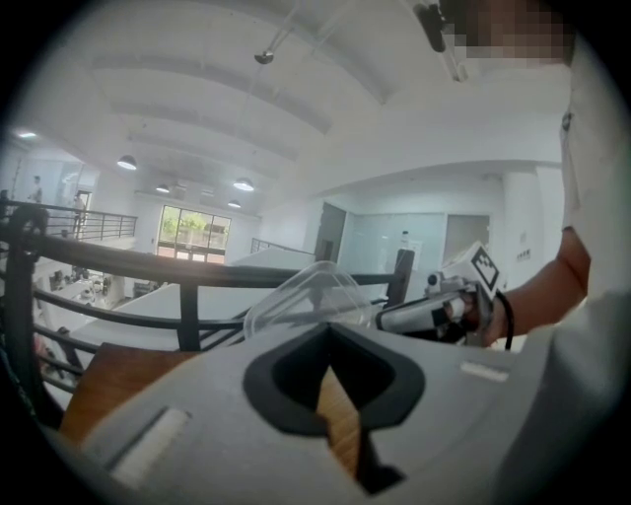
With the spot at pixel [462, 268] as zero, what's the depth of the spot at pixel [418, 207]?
3.35 metres.

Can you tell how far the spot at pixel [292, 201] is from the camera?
It's 4.19 metres away.

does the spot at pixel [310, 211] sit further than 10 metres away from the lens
no

